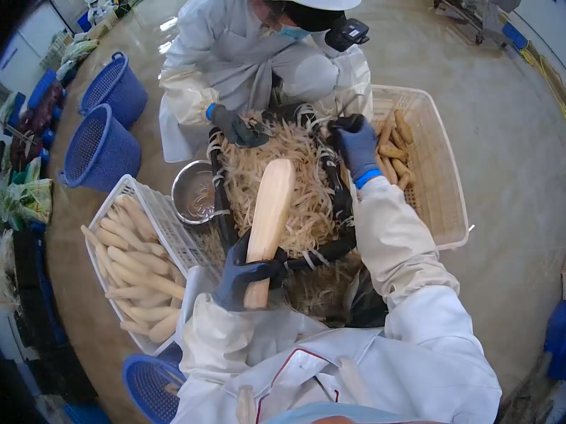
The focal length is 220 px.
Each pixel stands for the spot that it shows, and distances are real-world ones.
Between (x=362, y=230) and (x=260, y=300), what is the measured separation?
0.681 ft

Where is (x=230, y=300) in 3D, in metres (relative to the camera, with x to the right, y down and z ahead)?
(-0.084, 0.139, 0.317)

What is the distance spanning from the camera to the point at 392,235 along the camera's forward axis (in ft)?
1.010

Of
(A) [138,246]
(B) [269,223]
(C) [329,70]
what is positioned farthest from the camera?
(A) [138,246]

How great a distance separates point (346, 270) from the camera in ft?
2.817

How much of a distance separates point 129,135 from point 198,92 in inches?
36.20

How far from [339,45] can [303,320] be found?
2.269 feet

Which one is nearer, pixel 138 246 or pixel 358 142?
pixel 358 142

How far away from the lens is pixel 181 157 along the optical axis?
0.650 metres

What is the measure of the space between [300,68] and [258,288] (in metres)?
0.597

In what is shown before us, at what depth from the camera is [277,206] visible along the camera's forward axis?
0.344 metres

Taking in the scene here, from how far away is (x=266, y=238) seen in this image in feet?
1.116

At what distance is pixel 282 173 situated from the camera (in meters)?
0.346

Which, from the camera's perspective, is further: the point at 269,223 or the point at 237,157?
the point at 237,157

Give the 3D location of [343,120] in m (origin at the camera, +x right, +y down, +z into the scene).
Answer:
(0.118, -0.182, 0.393)

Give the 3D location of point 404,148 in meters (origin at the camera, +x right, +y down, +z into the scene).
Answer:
(0.560, -0.295, 0.866)

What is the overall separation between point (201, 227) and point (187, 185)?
202 mm

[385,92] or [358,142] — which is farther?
[385,92]

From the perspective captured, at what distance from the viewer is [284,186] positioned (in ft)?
1.132

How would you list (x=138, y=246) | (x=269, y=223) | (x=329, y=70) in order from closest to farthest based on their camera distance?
(x=269, y=223), (x=329, y=70), (x=138, y=246)

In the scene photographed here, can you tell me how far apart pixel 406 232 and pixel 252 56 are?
0.678 metres

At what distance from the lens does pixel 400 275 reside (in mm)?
284

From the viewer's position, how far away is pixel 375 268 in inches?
13.00
